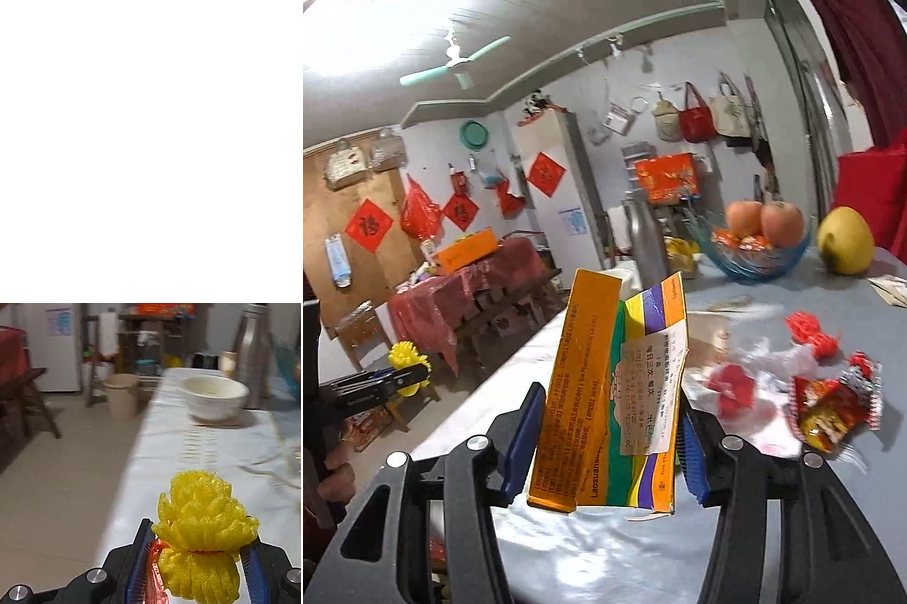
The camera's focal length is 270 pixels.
The distance from the table at pixel (x=210, y=449) to the steel flask at pixel (x=254, y=354) is 22.2 cm.
The distance of point (x=130, y=368) from point (x=56, y=517) is about 139.8 cm.
Comparing the table at pixel (x=210, y=449) with the steel flask at pixel (x=254, y=354), the object at greater depth is the steel flask.
